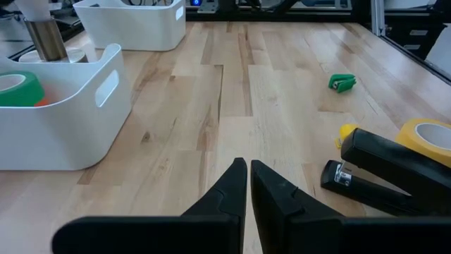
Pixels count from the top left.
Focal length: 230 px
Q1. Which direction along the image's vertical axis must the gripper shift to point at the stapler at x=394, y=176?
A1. Down

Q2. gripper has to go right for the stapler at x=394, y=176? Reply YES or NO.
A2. YES

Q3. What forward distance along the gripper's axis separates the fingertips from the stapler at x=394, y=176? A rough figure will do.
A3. 2 in

